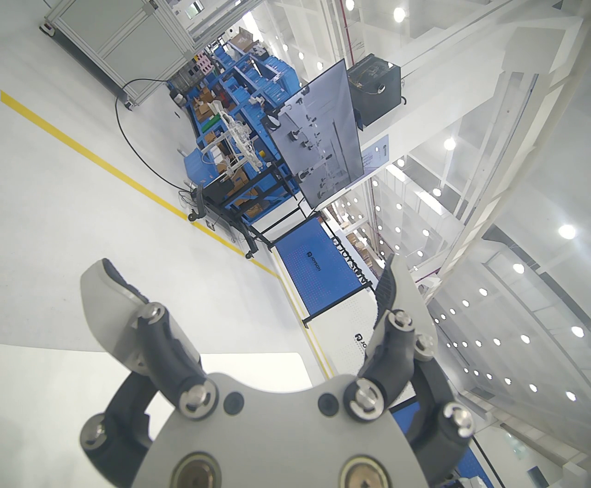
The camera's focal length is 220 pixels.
**What distance is the spot at x=454, y=261 from the camera at?**
5.67 m

**Quick one: depth of the spot at x=263, y=307?**
2.34 m

**Has the spot at x=488, y=287 got more than 3 m of space between it and the camera? Yes or no?**
yes

**Relative to the camera, is the spot at x=85, y=56 farther off than the spot at x=54, y=216? Yes or no?**
yes

**depth of the spot at x=216, y=175**
2.55 m

**How far back from the lens is the spot at x=301, y=226?**
3.79 m

